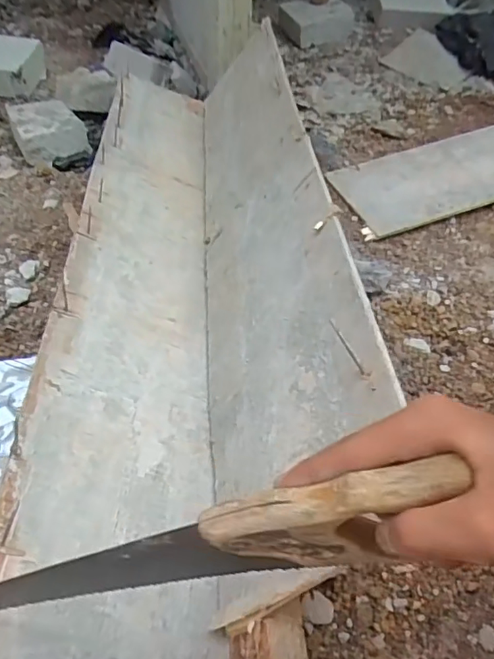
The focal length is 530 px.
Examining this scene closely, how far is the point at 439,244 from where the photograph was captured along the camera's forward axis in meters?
0.923

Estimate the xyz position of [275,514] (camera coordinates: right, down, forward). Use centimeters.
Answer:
(1.3, 8.9, 25.5)

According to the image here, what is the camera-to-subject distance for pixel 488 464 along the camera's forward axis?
221 mm

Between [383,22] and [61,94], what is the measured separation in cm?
103.7

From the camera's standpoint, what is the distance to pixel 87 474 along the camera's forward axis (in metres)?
0.492

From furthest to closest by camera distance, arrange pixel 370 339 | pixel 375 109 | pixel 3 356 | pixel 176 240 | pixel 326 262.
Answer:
pixel 375 109
pixel 176 240
pixel 3 356
pixel 326 262
pixel 370 339

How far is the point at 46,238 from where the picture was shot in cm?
91.8

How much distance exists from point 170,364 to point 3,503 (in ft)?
0.824

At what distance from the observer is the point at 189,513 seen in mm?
516

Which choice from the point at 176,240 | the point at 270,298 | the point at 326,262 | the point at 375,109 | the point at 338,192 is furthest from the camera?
the point at 375,109

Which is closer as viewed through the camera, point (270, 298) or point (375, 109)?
point (270, 298)

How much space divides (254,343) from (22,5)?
182.6cm

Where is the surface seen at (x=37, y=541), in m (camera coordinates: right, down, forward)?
(-0.171, 0.173, 0.430)

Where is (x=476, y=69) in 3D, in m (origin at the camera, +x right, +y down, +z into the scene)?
(0.652, -0.736, 1.499)

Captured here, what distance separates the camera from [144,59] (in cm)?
134.1

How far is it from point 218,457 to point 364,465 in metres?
0.331

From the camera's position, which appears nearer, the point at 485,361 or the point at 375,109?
the point at 485,361

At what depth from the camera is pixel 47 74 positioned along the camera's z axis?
1.465 metres

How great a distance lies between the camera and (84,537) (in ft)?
1.484

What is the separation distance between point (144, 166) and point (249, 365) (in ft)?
1.677

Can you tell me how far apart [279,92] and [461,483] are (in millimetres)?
737

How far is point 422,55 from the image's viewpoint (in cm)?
150.5

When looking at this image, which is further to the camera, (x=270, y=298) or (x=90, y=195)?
(x=90, y=195)
